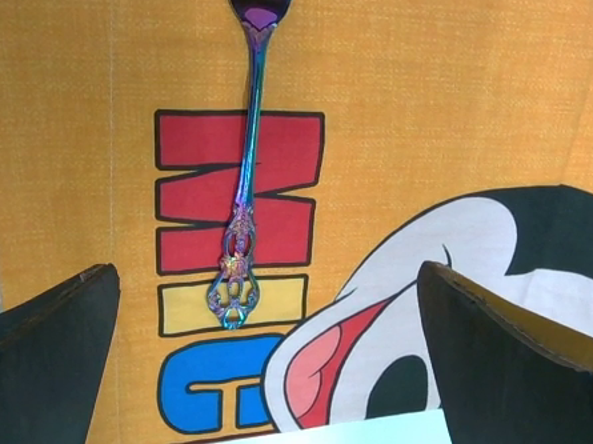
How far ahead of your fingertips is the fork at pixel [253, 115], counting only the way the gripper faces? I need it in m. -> 0.09 m
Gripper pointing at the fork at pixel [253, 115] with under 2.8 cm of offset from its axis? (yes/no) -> yes
